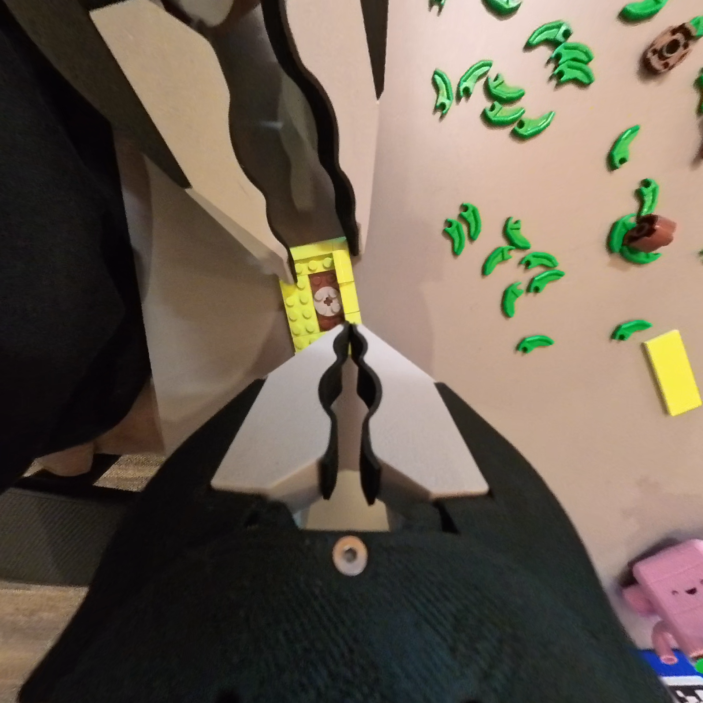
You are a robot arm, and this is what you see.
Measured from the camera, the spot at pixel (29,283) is 12.1 cm away.
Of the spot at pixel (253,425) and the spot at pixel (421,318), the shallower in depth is the spot at pixel (253,425).
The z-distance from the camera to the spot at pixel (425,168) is 15.1 cm.
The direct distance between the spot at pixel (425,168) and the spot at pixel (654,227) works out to 11.1 cm.
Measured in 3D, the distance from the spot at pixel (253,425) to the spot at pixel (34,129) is 15.7 cm.
